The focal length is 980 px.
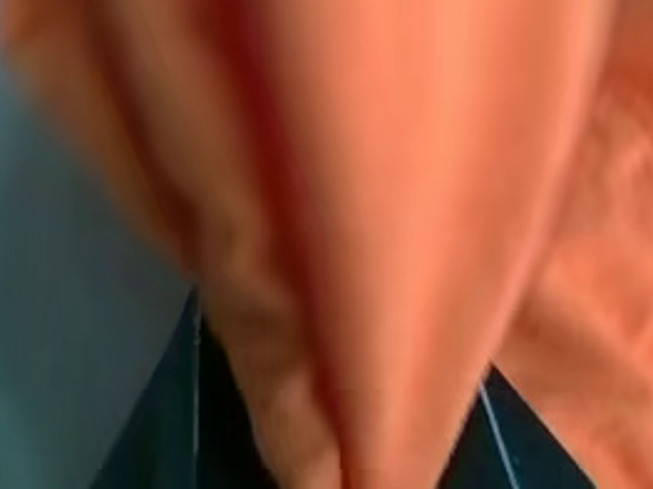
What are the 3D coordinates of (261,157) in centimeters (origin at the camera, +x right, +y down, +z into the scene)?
(-0.4, -0.6, 6.4)

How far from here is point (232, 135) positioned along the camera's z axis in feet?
0.21

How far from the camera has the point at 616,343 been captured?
0.341ft

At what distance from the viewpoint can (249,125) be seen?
2.51 inches

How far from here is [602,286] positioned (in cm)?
10.4

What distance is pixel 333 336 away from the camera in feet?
0.21

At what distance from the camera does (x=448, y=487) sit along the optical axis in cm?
6.3

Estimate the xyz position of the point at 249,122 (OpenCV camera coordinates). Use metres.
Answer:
(-0.005, -0.008, 0.064)

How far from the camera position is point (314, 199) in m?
0.07

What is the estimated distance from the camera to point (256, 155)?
0.06m

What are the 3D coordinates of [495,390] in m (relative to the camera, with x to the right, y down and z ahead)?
(0.011, 0.010, 0.068)

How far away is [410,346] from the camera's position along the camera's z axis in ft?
0.22
